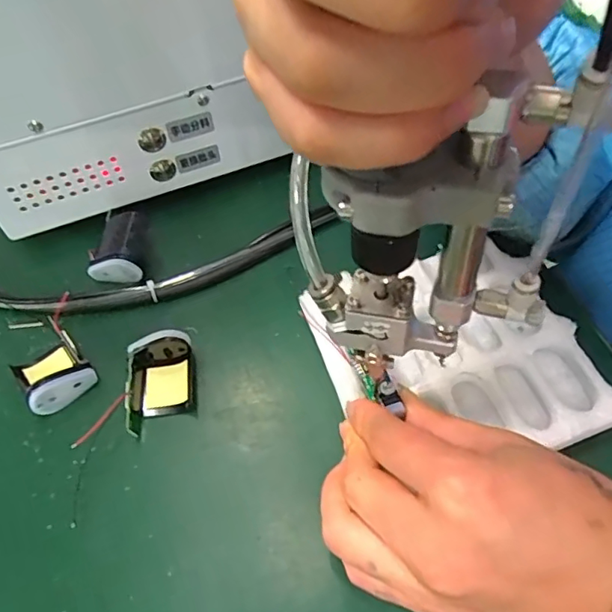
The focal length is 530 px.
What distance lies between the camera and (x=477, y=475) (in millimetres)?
182

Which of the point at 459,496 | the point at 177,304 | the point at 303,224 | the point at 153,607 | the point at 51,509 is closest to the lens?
the point at 459,496

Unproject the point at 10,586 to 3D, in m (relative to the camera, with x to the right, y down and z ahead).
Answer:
(-0.137, 0.130, 0.246)

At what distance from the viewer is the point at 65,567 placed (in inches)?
9.81

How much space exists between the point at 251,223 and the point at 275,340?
12.2 centimetres

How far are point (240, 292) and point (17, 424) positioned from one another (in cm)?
14.7

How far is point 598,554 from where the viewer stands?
177 mm

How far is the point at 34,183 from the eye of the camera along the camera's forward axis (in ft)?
1.093

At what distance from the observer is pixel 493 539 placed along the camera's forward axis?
178 mm

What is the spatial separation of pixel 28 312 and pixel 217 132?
0.550ft

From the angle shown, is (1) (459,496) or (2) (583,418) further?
(2) (583,418)

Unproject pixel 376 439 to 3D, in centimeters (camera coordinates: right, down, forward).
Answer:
(2.9, 5.5, 22.1)

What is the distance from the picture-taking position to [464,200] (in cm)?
14.1

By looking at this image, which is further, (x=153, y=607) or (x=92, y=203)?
(x=92, y=203)

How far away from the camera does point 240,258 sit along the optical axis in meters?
0.344

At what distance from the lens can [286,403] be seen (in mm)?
297

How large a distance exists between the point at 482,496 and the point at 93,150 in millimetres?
293

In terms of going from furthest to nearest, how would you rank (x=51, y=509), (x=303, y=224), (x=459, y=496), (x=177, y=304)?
(x=177, y=304) > (x=51, y=509) > (x=303, y=224) > (x=459, y=496)

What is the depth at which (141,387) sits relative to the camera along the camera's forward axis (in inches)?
11.84

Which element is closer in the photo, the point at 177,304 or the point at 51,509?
the point at 51,509

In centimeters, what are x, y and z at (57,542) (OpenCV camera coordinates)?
(-11.9, 11.4, 25.6)

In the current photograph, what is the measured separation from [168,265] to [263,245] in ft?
0.301

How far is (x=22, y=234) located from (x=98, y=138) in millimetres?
89
